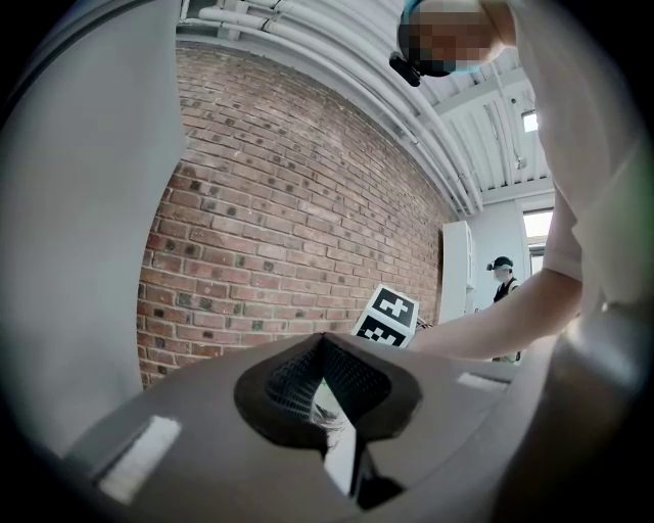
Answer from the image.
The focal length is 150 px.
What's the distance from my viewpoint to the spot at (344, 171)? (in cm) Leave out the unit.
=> 83.0
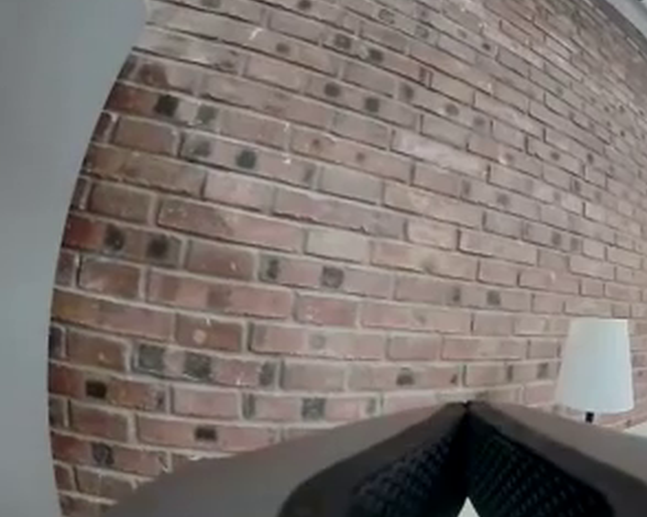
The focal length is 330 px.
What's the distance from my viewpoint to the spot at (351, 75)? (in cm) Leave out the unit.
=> 64.4
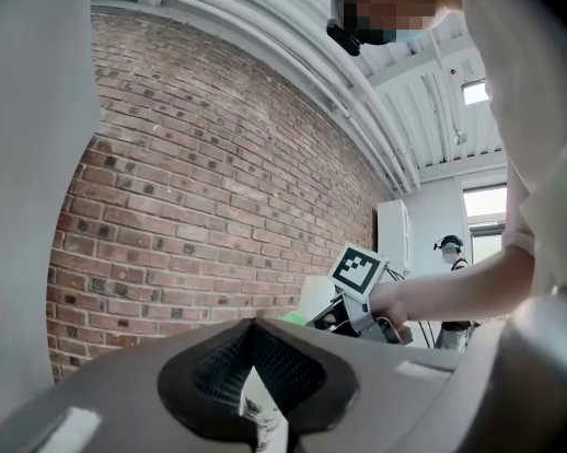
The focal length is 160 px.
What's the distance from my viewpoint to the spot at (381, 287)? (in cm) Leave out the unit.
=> 22.3
